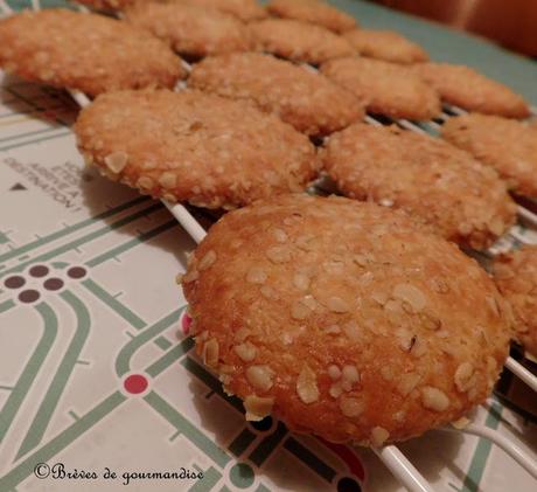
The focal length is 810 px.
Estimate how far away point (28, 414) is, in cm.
15.6
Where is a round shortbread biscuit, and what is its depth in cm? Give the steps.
Position in the image: (343, 319)
Endpoints: (187, 272), (502, 364)
Apparent span = √((502 − 187)² + (364 − 272)²) = 328 px
True span ≈ 6.3 cm
Distance from the camera = focal length × true span / apparent span = 810 × 6.3 / 328 = 15.6 cm
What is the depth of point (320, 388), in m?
0.147
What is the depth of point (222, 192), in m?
0.195
